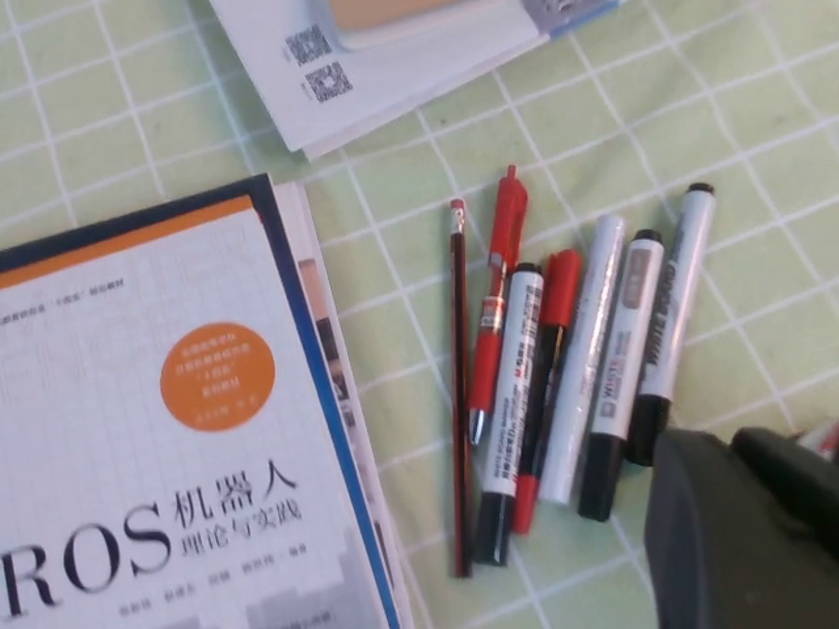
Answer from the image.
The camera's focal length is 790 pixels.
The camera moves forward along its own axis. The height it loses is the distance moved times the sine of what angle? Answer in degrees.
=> 71
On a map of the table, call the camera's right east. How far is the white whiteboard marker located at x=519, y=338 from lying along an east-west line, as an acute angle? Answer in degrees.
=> 80
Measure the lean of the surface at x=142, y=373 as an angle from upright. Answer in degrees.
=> 89
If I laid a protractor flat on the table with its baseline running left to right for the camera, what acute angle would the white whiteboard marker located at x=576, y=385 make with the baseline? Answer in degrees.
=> 75
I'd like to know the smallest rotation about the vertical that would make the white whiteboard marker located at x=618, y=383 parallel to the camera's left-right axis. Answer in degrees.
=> 74
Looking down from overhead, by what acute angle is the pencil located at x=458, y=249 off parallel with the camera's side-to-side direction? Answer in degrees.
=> 90
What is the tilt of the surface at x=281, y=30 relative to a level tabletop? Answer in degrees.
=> 2
